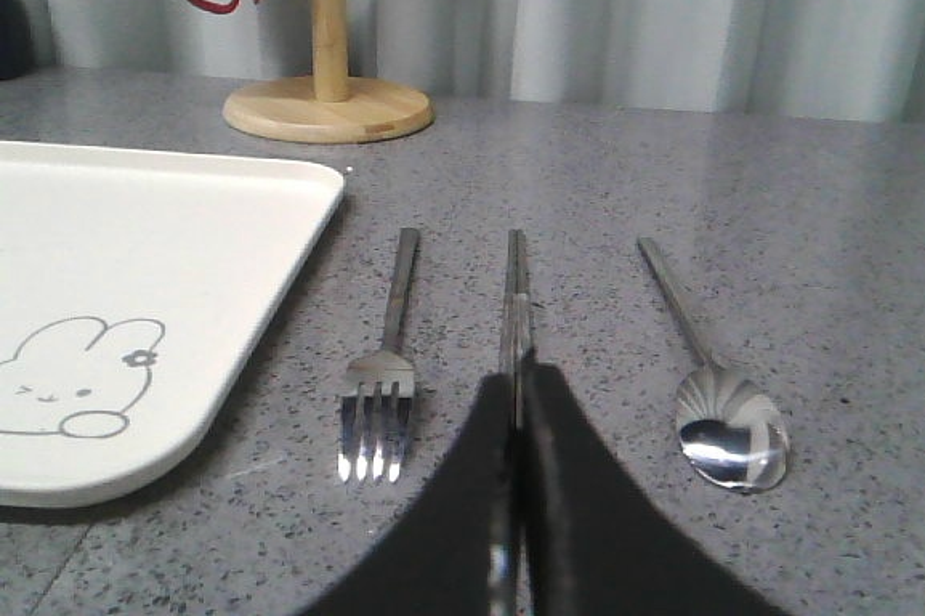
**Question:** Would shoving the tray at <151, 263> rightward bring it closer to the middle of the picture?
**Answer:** Yes.

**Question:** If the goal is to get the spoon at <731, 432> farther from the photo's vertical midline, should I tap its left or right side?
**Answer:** Left.

